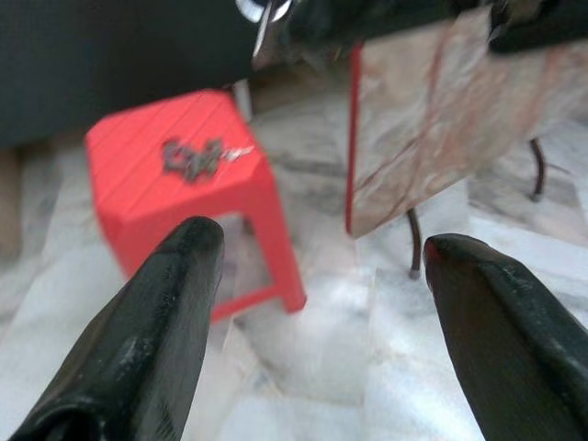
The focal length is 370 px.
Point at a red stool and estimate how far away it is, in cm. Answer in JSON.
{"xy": [141, 201], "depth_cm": 56.7}
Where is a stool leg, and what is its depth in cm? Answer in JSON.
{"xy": [536, 147], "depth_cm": 98.8}
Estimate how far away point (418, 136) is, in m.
0.651
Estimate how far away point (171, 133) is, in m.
0.657
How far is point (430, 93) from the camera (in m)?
0.594
